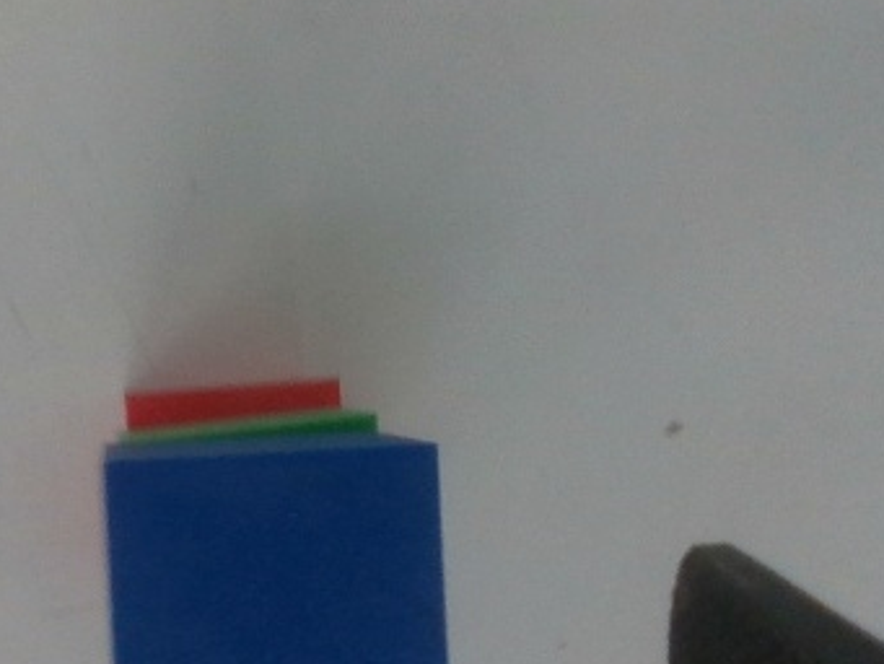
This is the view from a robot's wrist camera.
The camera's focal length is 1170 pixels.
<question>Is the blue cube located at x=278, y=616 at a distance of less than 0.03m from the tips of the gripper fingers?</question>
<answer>no</answer>
